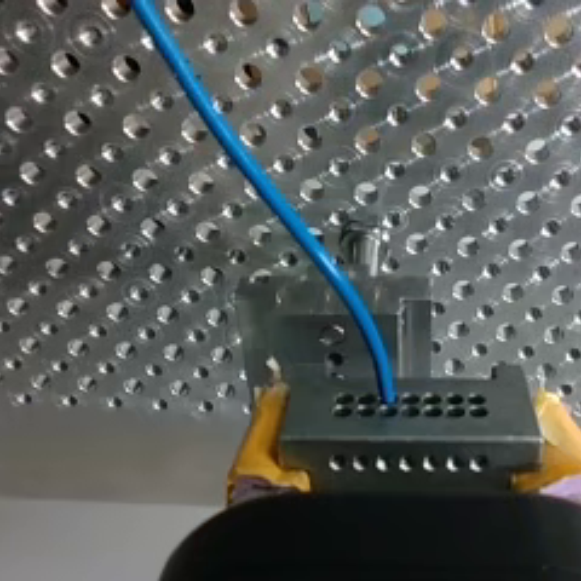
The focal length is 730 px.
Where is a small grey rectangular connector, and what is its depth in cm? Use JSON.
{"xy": [449, 441], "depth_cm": 11.2}
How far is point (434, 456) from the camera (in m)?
0.114
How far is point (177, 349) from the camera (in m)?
0.319
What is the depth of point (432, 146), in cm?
26.0
